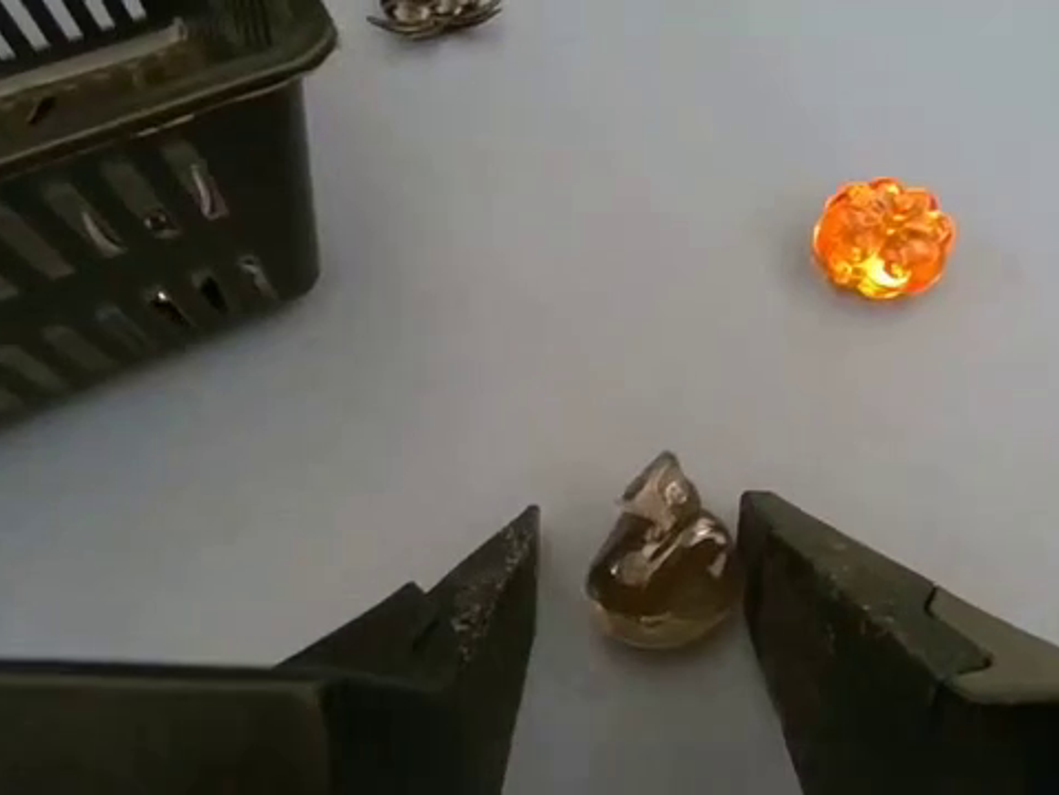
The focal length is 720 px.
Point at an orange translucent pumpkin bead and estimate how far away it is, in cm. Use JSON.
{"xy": [881, 235], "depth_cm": 12.0}
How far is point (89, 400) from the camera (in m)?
0.114
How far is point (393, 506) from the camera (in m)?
0.105
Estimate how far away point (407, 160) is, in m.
0.137
